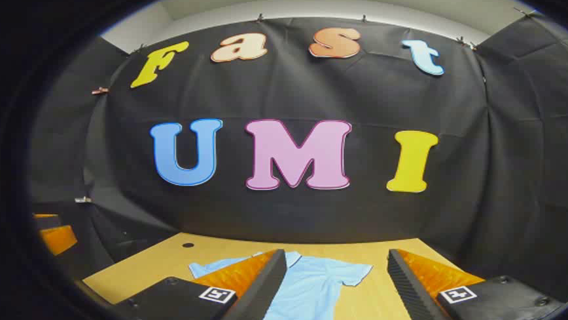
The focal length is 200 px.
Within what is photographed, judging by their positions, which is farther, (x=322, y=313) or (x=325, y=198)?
(x=325, y=198)

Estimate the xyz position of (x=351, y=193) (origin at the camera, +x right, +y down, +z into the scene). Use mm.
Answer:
(237, 133, 672)

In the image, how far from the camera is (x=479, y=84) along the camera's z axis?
0.484m

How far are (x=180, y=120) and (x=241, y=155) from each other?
1.099 feet

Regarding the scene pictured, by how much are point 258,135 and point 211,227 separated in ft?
1.678

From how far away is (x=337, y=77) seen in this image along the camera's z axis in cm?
60.4

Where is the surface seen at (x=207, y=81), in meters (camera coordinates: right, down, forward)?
(-0.321, -0.345, 0.657)

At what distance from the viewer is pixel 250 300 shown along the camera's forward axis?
0.071 m

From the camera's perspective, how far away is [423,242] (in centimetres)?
62.5

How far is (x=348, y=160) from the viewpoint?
0.649 m

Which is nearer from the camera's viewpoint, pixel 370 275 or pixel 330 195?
pixel 370 275

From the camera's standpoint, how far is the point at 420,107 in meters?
0.574

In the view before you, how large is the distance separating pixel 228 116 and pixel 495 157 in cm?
109.7

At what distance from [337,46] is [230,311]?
0.800 metres

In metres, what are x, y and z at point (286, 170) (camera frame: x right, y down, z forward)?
(0.007, 0.041, 0.681)

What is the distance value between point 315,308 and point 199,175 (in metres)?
0.653

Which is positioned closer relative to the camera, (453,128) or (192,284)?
(192,284)

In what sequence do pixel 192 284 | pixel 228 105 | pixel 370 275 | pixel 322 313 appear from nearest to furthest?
pixel 192 284 < pixel 322 313 < pixel 370 275 < pixel 228 105

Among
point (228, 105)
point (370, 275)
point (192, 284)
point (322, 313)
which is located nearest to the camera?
point (192, 284)

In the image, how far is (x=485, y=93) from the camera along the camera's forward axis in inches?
19.02

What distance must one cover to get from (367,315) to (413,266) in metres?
0.403

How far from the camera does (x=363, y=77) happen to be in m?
0.588

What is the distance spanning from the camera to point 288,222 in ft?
2.407
